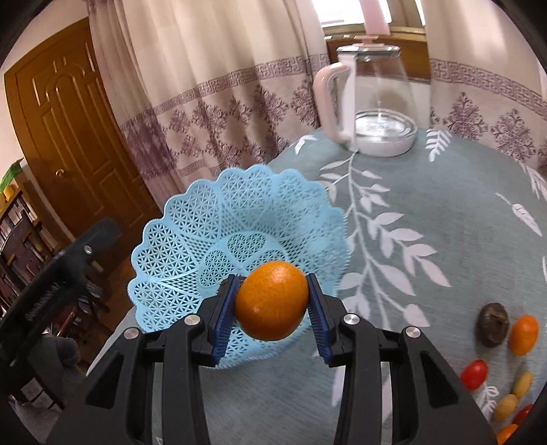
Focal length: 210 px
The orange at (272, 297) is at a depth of 9.8 centimeters.
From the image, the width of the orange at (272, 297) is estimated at 3.6 centimeters.
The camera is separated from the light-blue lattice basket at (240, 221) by 25.7 centimeters.
